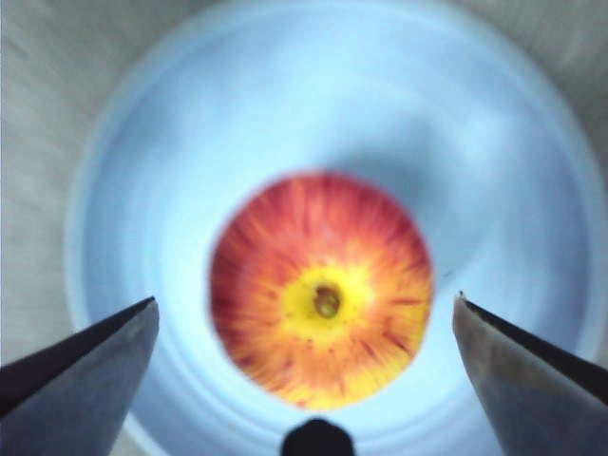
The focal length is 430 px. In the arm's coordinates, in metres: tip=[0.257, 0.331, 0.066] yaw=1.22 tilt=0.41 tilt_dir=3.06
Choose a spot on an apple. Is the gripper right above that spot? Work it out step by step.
Apple: at (322, 290)
Going straight down, the gripper lands at: (311, 309)
Offset right in the image ≈ 0.005 m
Offset up in the image ≈ 0.008 m
Image right, in the arm's axes = (cos(yaw), sin(yaw)) = (cos(1.22), sin(1.22)) = (0.344, 0.939)
Image up, in the arm's axes = (-sin(yaw), cos(yaw)) = (-0.939, 0.344)
Move = offset right × image right + offset up × image up = 0.005 × (0.344, 0.939) + 0.008 × (-0.939, 0.344) = (-0.006, 0.007) m
Goal = tip + move = (0.257, 0.331) + (-0.006, 0.007) = (0.251, 0.338) m
Length of the move = √((-0.006)² + 0.007²) = 0.009 m
Lined up (within 0.02 m)? 0.009 < 0.02, so yes
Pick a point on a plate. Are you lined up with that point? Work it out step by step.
Plate: at (172, 124)
Going straight down, the gripper lands at: (311, 309)
Offset right in the image ≈ -0.068 m
Offset up in the image ≈ 0.072 m
Image right, in the arm's axes = (cos(yaw), sin(yaw)) = (cos(1.22), sin(1.22)) = (0.344, 0.939)
Image up, in the arm's axes = (-sin(yaw), cos(yaw)) = (-0.939, 0.344)
Move = offset right × image right + offset up × image up = -0.068 × (0.344, 0.939) + 0.072 × (-0.939, 0.344) = (-0.091, -0.039) m
Goal = tip + move = (0.257, 0.331) + (-0.091, -0.039) = (0.166, 0.292) m
Length of the move = √((-0.091)² + (-0.039)²) = 0.099 m
Lined up (within 0.02 m)? 0.099 ≥ 0.02, so no
